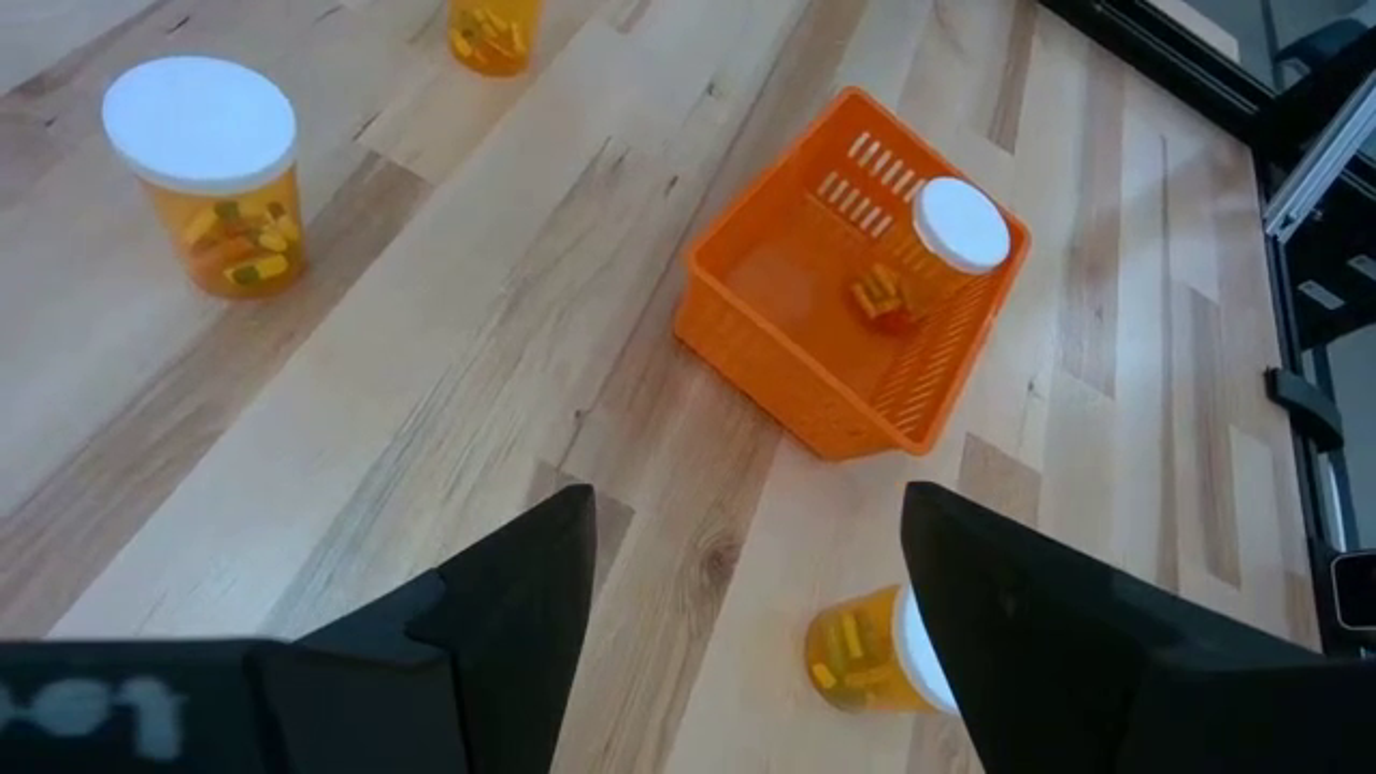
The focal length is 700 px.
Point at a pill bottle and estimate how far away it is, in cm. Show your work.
Pixel: (198, 117)
Endpoints: (155, 209), (296, 126)
Span in the image = √((296 − 155)² + (209 − 126)²) = 164 px
Physical span ≈ 4.7 cm
Distance from the camera = focal length × physical span / span in the image = 700 × 4.7 / 164 = 20.1 cm
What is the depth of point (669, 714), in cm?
23.4
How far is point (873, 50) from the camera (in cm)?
44.9
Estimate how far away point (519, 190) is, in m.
0.30
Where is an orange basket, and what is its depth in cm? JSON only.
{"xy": [790, 368], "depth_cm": 25.4}
